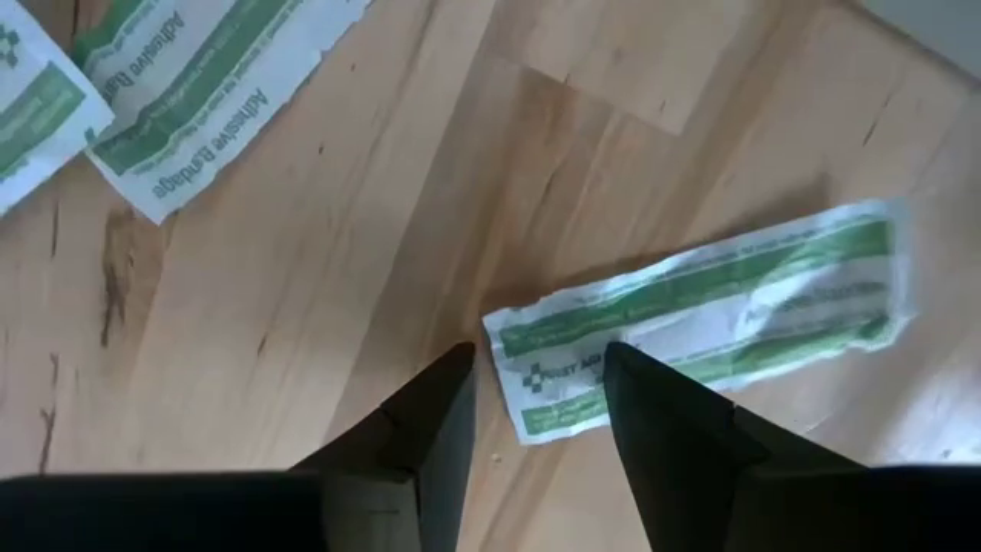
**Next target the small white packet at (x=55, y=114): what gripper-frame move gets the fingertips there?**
9.2 cm to the left, 5.2 cm up and 0.1 cm back to reach the small white packet at (x=55, y=114).

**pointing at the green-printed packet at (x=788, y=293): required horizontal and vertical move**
I'd say 5.2 cm to the right and 1.4 cm up.

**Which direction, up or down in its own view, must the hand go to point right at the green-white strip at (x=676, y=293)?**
Up, as the camera sees it.

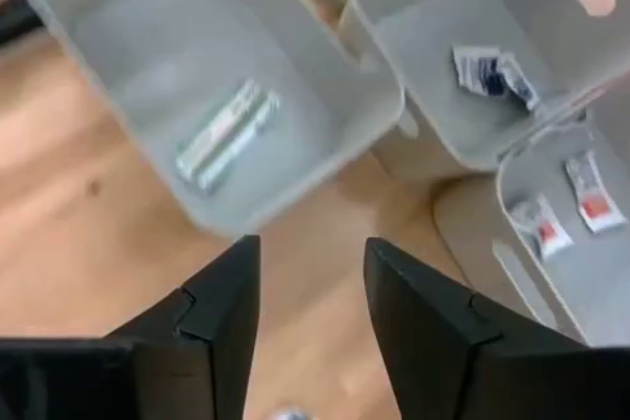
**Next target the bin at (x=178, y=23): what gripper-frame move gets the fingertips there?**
8.1 cm to the left, 6.5 cm up and 22.2 cm forward to reach the bin at (x=178, y=23).

